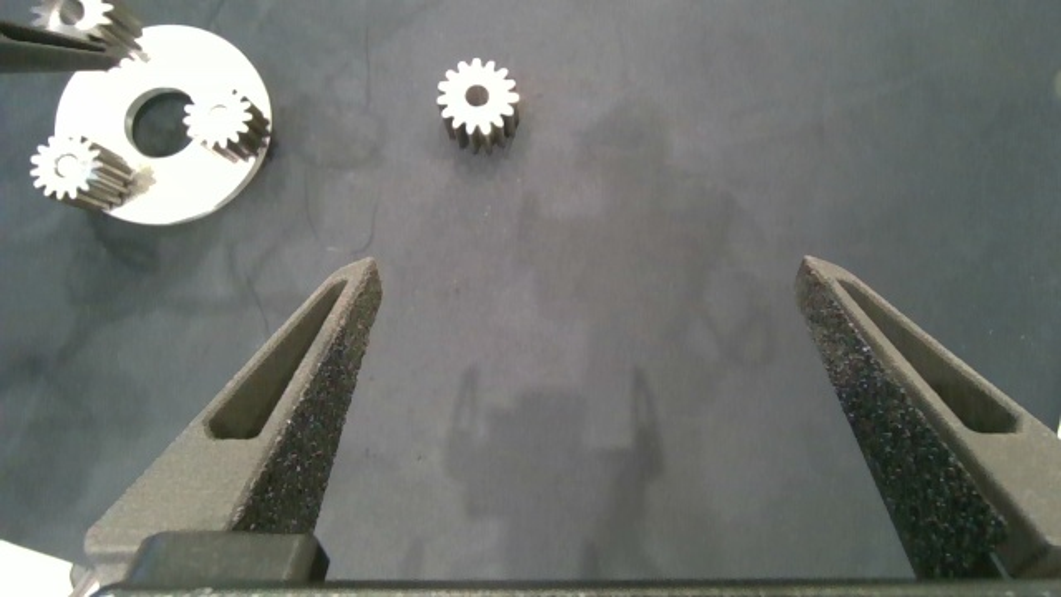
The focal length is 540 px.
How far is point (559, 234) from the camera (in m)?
0.350
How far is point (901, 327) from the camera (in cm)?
9.9
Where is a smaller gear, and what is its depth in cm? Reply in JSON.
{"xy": [476, 98], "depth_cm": 34.4}
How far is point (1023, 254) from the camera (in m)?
0.349
